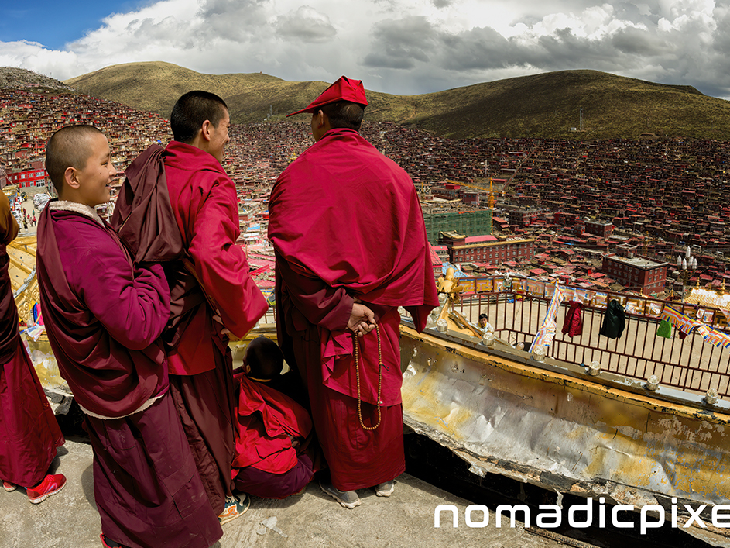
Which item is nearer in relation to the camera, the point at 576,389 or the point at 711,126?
the point at 576,389

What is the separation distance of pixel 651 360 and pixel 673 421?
3223 mm

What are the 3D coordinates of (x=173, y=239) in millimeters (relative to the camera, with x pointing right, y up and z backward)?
(-553, 98, -1407)

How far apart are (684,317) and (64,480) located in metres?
5.90

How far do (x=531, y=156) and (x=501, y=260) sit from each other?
31879 millimetres

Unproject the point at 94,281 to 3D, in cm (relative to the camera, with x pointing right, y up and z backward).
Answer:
(-68, -2, -121)

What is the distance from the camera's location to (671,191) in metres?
45.8

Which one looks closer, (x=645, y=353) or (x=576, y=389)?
(x=576, y=389)

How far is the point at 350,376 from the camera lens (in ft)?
5.68

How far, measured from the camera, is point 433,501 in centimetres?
189

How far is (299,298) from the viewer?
65.0 inches

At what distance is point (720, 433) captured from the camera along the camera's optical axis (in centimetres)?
177

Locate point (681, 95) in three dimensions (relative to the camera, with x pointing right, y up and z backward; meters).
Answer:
(40.22, 22.68, -66.63)

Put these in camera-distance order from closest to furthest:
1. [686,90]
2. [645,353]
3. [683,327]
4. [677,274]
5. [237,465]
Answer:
[237,465] → [683,327] → [645,353] → [677,274] → [686,90]

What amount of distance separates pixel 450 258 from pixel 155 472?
30434mm

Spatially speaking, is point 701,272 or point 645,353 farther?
point 701,272

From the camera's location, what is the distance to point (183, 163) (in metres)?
1.49

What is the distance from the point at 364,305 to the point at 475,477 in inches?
41.5

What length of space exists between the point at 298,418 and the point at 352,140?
1.04 meters

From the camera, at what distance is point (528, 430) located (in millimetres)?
2055

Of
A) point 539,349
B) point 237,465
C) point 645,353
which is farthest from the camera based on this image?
point 645,353

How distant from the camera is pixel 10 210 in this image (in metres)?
1.79

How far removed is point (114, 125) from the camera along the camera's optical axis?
36.7 m
